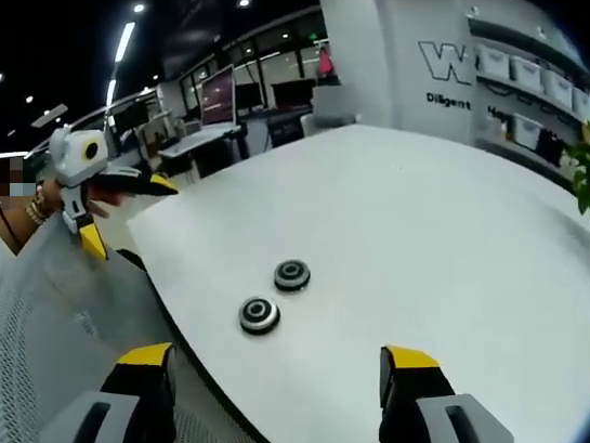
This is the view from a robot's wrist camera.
<question>What's the depth to pixel (x=411, y=174) (centimeters)?</question>
<answer>It's roughly 47.8 cm from the lens.</answer>
<question>I'd like to know which is nearer the camera: pixel (x=332, y=152) or pixel (x=218, y=243).</question>
<answer>Pixel (x=218, y=243) is closest.</answer>
<question>Range to pixel (x=188, y=359) (centimeters)?</question>
<answer>I'd say 20.3 cm.</answer>
<question>Report the depth value at pixel (x=329, y=122). Answer in centimeters.</question>
<answer>The depth is 187.9 cm.</answer>
<question>What's the additional depth of pixel (x=121, y=81) compared with pixel (x=237, y=350) (centimeters)?</question>
<answer>Roughly 263.3 cm farther from the camera.</answer>
<question>distance pixel (x=121, y=81) and pixel (x=411, y=174)
Answer in centimeters.</question>
<answer>Roughly 500.7 cm in a straight line.</answer>
<question>Work out how far pixel (x=237, y=350) is from pixel (x=329, y=122). Answer in centimeters.</question>
<answer>I get 198.8 cm.</answer>
